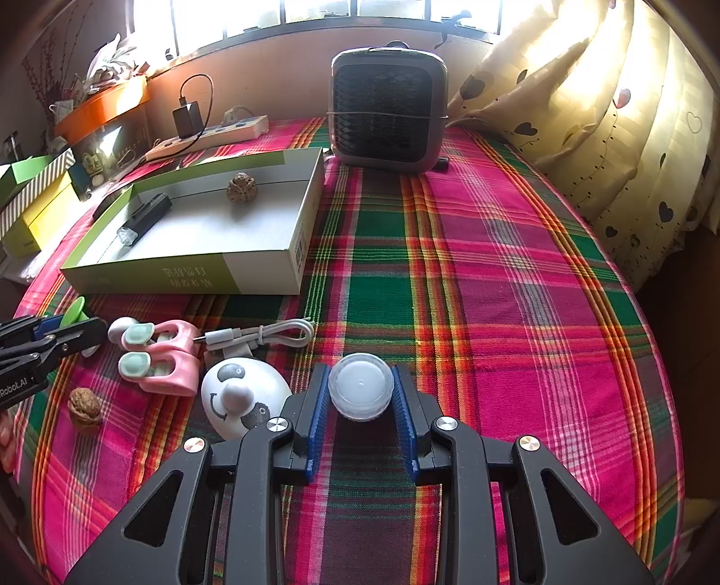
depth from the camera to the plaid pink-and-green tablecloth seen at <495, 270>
174 millimeters
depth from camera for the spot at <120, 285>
154 millimeters
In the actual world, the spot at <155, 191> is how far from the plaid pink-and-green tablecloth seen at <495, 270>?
353 millimeters
